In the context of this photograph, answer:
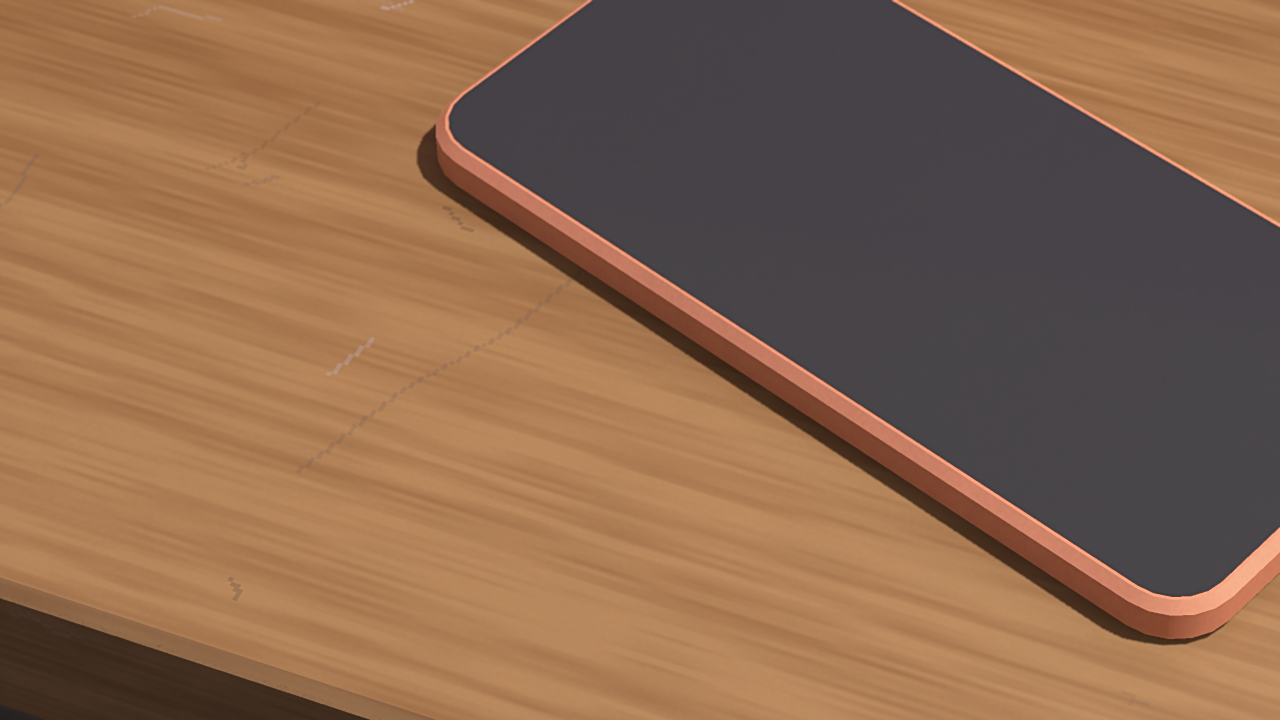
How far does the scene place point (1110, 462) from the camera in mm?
568

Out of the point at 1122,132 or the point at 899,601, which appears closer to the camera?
the point at 899,601

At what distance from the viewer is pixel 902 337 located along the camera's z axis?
23.02 inches

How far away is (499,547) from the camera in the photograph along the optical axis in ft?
1.871

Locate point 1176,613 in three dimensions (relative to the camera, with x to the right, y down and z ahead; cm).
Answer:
(7.3, 3.4, 55.1)

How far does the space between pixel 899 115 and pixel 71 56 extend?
132 millimetres

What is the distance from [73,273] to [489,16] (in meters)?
0.082

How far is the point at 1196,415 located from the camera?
573 mm

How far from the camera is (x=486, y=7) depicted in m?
0.647

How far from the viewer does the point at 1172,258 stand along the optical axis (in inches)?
23.40

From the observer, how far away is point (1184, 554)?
1.824 feet

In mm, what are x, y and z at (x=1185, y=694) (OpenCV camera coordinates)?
(74, 45, 550)

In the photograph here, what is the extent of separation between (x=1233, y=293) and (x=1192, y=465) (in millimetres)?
34

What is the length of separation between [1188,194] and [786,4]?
0.073 metres

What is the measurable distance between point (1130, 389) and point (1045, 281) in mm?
24

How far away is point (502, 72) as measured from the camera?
0.624 m

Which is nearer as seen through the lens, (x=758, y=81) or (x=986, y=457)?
(x=986, y=457)

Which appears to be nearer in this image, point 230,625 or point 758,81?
point 230,625

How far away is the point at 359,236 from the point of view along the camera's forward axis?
0.612m

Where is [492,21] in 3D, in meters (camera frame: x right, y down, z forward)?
(-0.023, -0.054, 0.644)

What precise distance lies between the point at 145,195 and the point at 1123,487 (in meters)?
0.158
